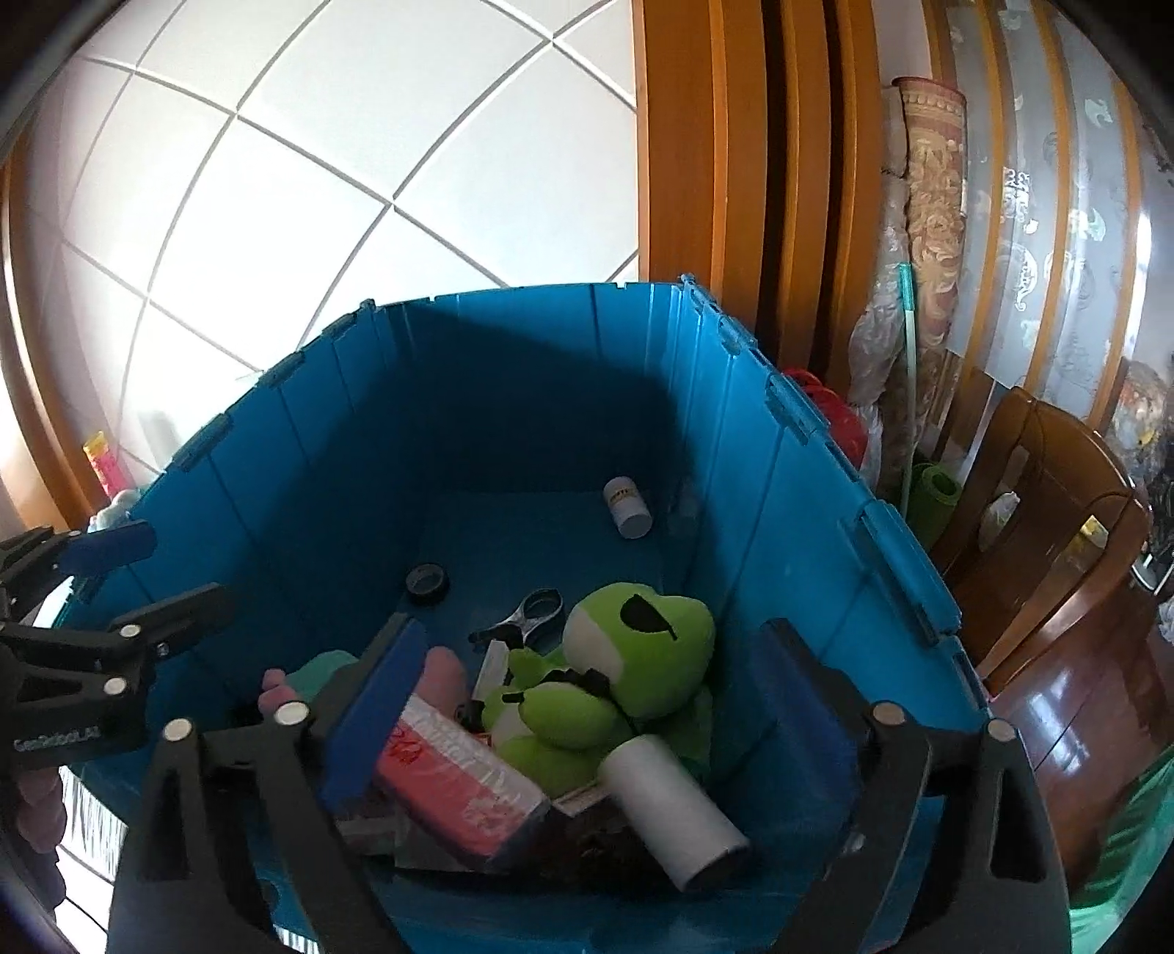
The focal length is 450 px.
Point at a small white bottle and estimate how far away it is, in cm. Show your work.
Pixel: (628, 507)
Edge pixels: (612, 478), (641, 537)
Apparent size = √((641 - 612)² + (537 - 478)²) = 66 px
Physical size ≈ 8.9 cm
Depth = focal length × physical size / apparent size = 450 × 8.9 / 66 = 60.7 cm
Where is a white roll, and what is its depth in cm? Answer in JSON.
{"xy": [676, 815], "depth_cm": 19.8}
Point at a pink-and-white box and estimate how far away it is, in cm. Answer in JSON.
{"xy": [456, 786], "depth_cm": 18.5}
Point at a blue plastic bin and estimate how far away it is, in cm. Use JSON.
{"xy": [514, 382], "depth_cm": 55.8}
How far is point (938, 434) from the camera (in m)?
1.040
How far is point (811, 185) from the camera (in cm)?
59.1
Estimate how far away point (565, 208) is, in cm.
69.4
